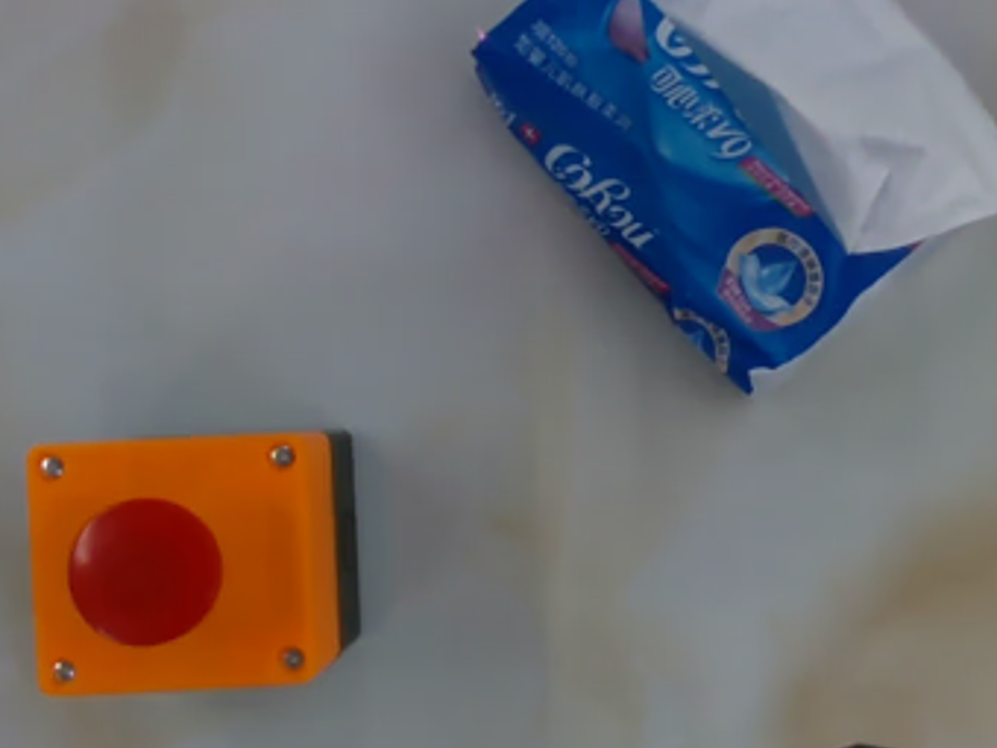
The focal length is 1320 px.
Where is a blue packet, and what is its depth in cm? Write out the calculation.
Position in the image: (617, 98)
Edges: (526, 1), (834, 328)
Size in pixels = sqrt((834 - 526)^2 + (328 - 1)^2) = 449 px
True size ≈ 13.0 cm
Depth = focal length * true size / size in pixels = 1320 * 13.0 / 449 = 38.2 cm
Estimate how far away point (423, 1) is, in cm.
43.2
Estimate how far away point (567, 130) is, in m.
0.402
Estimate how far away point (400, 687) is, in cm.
43.6
